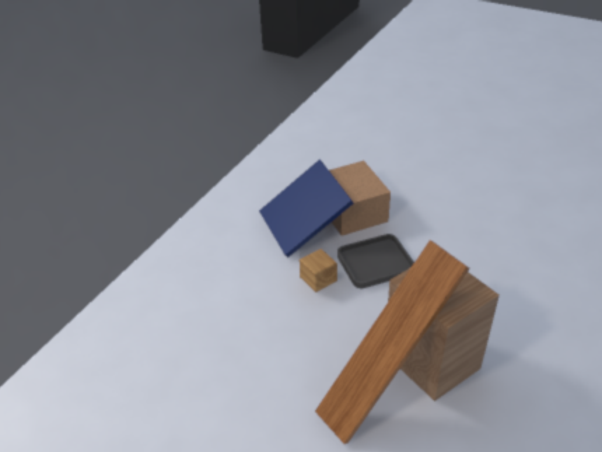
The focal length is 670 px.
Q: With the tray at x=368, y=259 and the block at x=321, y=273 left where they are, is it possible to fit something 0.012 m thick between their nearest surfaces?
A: yep
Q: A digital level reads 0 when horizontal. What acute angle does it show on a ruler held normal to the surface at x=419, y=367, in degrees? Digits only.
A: 0
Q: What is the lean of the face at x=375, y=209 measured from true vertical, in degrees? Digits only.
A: 0
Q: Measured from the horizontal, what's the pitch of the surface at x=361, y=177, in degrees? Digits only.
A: 0
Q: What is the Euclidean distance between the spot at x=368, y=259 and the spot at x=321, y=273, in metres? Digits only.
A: 0.101
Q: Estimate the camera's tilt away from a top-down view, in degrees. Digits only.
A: 49
